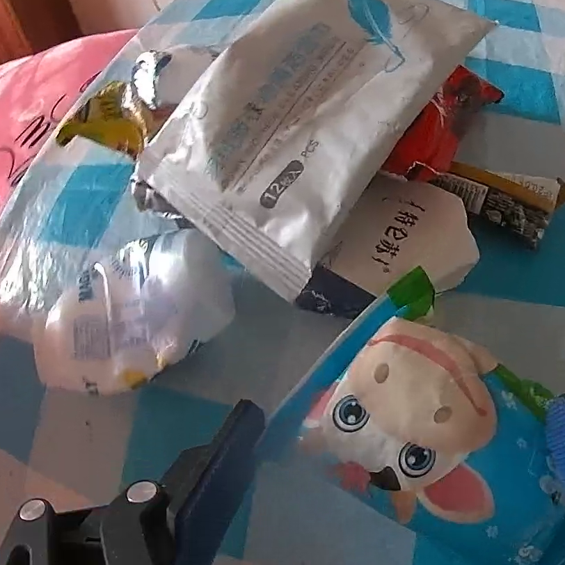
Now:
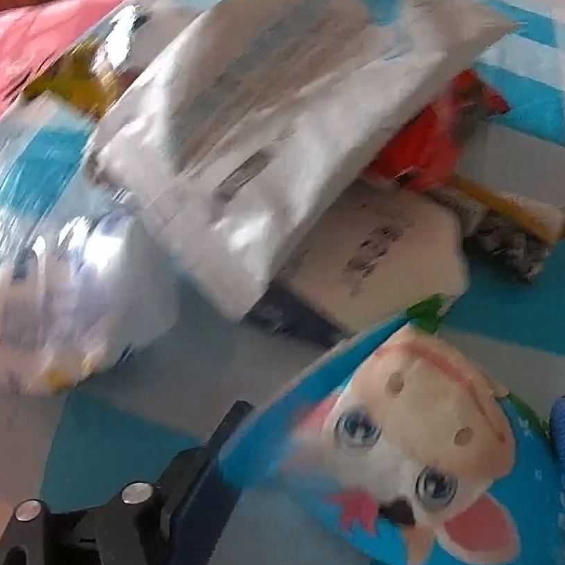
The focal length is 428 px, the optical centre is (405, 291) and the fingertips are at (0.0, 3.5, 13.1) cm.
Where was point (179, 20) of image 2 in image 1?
[197, 58]
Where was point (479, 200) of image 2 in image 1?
[479, 182]
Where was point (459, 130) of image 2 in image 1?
[456, 124]
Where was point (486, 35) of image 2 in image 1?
[468, 39]
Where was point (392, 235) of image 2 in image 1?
[410, 220]
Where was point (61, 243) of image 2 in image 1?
[122, 261]
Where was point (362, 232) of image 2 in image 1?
[385, 220]
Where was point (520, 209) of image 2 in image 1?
[518, 185]
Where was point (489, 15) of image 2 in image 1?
[468, 19]
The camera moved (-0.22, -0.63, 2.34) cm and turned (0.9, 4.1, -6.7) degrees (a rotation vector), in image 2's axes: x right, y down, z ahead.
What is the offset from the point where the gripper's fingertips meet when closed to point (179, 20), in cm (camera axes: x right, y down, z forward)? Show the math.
Match in image 1: (197, 58)
Lens distortion: too large to triangulate
Depth ≈ 12.8 cm
Right of the camera ≈ -9.0 cm
Down from the camera ≈ -10.8 cm
From the fingertips = (right, down, depth) − fingertips = (-9.0, -10.8, 12.8) − (0.0, 3.5, 13.1) = (-9.0, -14.3, -0.3) cm
If I closed now, would that point be between the fingertips? no
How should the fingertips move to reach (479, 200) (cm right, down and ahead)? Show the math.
Match in image 1: (479, 182)
Lens distortion: too large to triangulate
Depth ≈ 14.1 cm
Right of the camera = (x − centre x) × depth ÷ focal length = (479 − 405) × 14.1 ÷ 428 = 2.4 cm
Down from the camera = (y − centre y) × depth ÷ focal length = (200 − 291) × 14.1 ÷ 428 = -3.0 cm
From the fingertips = (right, down, depth) − fingertips = (2.4, -3.0, 14.1) − (0.0, 3.5, 13.1) = (2.4, -6.5, 1.0) cm
If I closed now, would that point be between the fingertips? no
